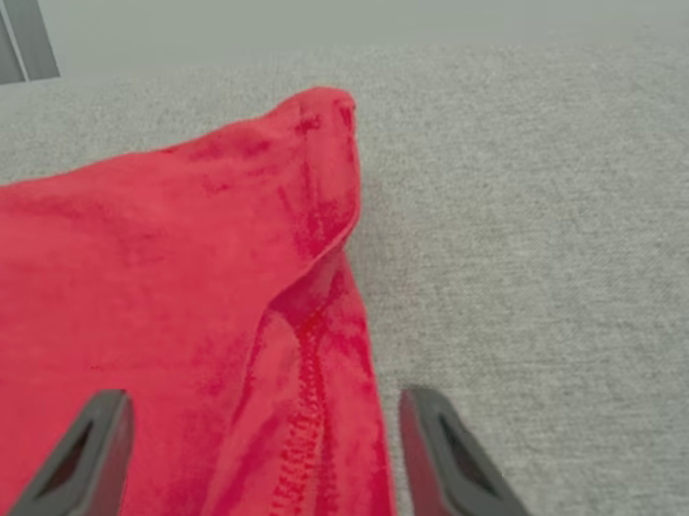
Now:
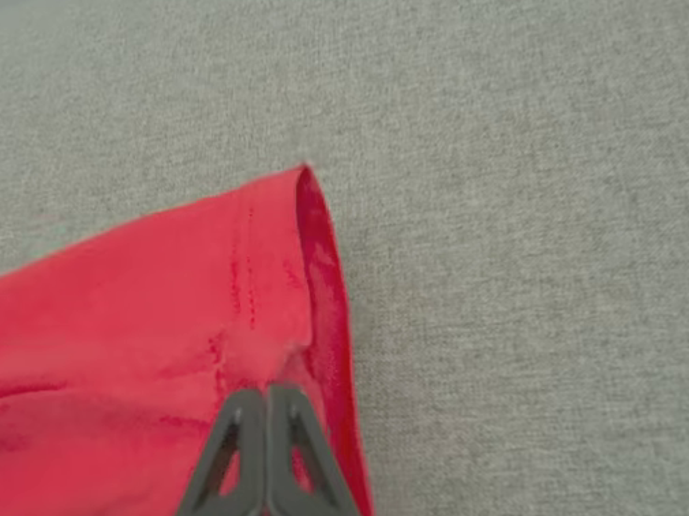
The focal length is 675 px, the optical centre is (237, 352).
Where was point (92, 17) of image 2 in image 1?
[62, 92]
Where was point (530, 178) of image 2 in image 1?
[576, 237]
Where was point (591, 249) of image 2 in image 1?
[663, 300]
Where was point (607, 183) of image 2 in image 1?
[659, 247]
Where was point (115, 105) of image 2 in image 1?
[91, 151]
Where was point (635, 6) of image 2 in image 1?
[632, 125]
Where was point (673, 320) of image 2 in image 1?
out of view
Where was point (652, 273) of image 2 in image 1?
out of view
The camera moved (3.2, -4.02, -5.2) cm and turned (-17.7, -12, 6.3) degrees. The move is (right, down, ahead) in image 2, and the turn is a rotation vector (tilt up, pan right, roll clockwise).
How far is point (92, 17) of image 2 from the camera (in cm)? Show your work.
Match in image 1: (62, 92)
Lens distortion: small
Without the rotation = (62, 92) rotated by (17.7, 12, -6.3) degrees = (146, -154)
Parallax in y = -154 - 17 = -171 px
Pixels from centre = -154 - 352 = -506 px
Depth = (focal length × move down - pixels from centre × move ahead) / parallax = (675 × (-4.02) - (-506) × (-5.2)) / (-171) = (-2713.5 - 2631.2) / (-171) = -5344.7 / (-171) = 31.3 cm
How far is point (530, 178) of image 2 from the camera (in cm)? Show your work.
Match in image 1: (576, 237)
Lens distortion: small
Without the rotation = (576, 237) rotated by (17.7, 12, -6.3) degrees = (808, -96)
Parallax in x = 808 - 530 = 278 px
Pixels from centre = 808 - 237 = 571 px
Depth = (focal length × move right - pixels from centre × move ahead) / parallax = (675 × 3.2 - 571 × (-5.2)) / 278 = (2160 - (-2969.2)) / 278 = 5129.2 / 278 = 18.5 cm
